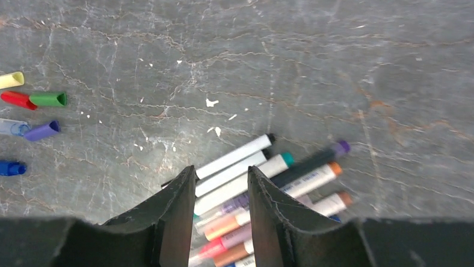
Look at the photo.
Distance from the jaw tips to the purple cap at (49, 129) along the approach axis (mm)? 79 millimeters
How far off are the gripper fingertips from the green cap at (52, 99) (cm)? 19 centimeters
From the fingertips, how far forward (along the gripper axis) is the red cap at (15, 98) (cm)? 10 centimeters
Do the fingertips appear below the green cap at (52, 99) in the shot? Yes
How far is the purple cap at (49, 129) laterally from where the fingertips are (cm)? Left 16 centimeters
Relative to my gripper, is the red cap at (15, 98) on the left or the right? Left
